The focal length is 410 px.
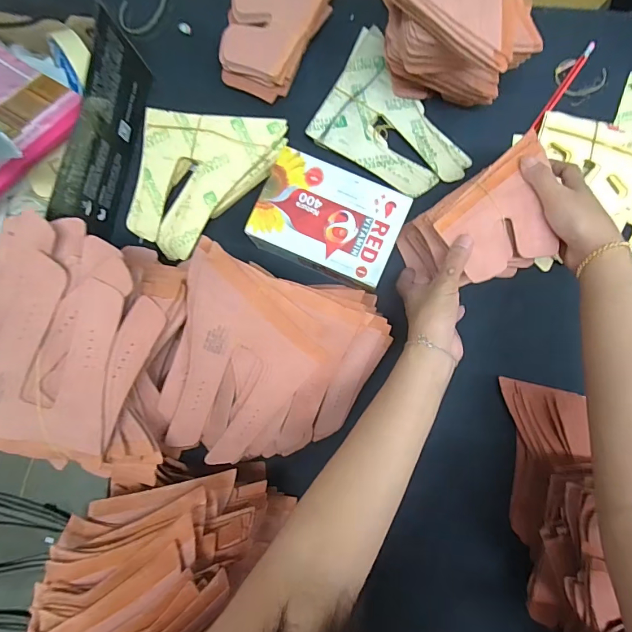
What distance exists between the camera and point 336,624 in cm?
25.5

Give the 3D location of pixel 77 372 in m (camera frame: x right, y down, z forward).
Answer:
(-0.184, 0.044, 0.330)

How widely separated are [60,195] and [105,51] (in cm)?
16.7

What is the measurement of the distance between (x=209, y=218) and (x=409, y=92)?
29.6 cm

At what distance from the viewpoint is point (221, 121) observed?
51.7 centimetres

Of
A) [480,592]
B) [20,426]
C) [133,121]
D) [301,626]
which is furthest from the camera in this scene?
[133,121]

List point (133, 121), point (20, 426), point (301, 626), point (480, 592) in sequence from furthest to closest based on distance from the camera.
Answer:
point (133, 121), point (480, 592), point (20, 426), point (301, 626)

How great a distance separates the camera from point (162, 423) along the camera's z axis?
1.283 feet

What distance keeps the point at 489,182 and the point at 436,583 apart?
1.556 feet

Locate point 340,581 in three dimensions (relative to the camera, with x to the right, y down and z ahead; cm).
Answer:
(1.8, 18.7, 28.1)

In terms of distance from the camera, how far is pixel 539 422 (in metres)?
0.431

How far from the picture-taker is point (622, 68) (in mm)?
498

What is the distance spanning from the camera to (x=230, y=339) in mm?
378

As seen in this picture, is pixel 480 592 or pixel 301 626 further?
pixel 480 592

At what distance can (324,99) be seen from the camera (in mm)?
518

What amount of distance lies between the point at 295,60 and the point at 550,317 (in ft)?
1.459

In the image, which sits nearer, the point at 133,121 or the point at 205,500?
the point at 205,500

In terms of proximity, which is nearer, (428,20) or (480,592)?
(428,20)

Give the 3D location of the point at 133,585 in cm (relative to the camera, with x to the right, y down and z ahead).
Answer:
(-13.6, 20.2, 30.9)

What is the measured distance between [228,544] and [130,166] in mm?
462

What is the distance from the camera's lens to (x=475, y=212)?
1.329 feet

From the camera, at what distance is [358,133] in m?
0.511

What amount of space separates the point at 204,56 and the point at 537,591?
73.6cm
